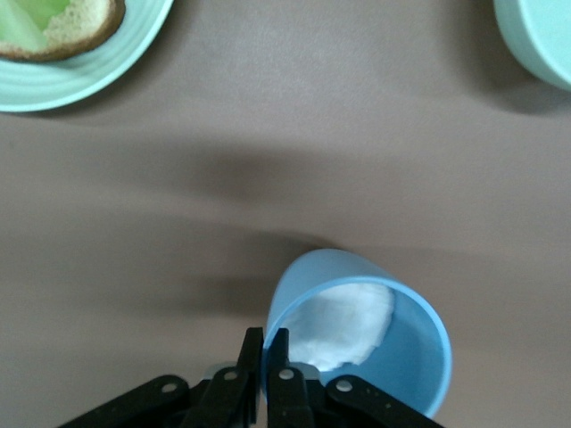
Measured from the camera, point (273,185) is 8.9 inches away.
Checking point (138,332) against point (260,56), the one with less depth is point (260,56).
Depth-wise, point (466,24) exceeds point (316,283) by 2.3 inches.
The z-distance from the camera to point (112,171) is 8.6 inches.
